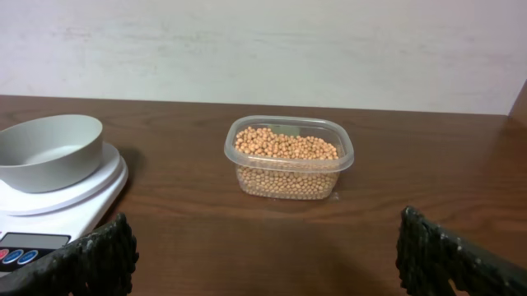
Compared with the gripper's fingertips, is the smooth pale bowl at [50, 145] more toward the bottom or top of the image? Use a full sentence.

The smooth pale bowl at [50, 145] is nearer the top of the image than the gripper's fingertips.

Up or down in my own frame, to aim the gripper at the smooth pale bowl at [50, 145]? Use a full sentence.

For pointing at the smooth pale bowl at [50, 145], the required vertical shift in the gripper frame is down.

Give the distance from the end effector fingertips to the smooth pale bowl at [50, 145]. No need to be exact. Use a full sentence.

The smooth pale bowl at [50, 145] lies roughly 38 cm from the fingertips.

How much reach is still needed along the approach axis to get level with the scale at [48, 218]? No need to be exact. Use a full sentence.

The scale at [48, 218] lies ahead of the gripper tips, along the gripper axis, by 16 cm.

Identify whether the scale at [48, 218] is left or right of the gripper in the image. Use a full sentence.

With the gripper as reference, the scale at [48, 218] sits to the left.

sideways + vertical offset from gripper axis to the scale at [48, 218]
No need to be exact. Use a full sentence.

In the gripper's own frame, pointing the fingers straight at the scale at [48, 218] calls for a shift of 23 cm to the left and 12 cm down.

